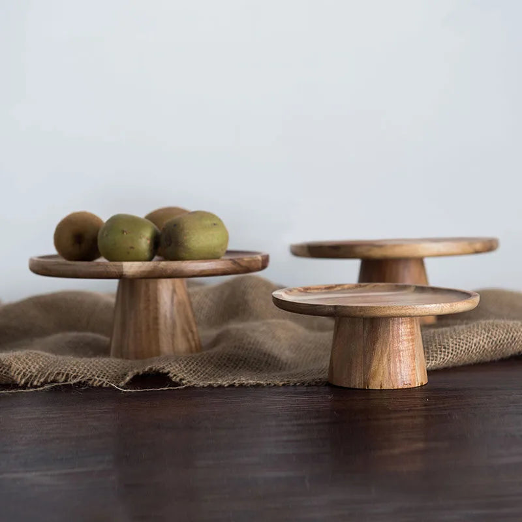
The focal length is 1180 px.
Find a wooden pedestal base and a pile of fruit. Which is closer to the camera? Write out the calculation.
Wooden pedestal base: at (378, 353), depth ≈ 110.5 cm
Pile of fruit: at (141, 235), depth ≈ 122.3 cm
Compare the depths: 110.5 < 122.3
Closer: wooden pedestal base
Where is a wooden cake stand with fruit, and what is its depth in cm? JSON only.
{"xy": [152, 297], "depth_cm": 127.1}
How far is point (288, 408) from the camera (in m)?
1.081
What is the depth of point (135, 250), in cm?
121.6
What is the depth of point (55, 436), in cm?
101.0
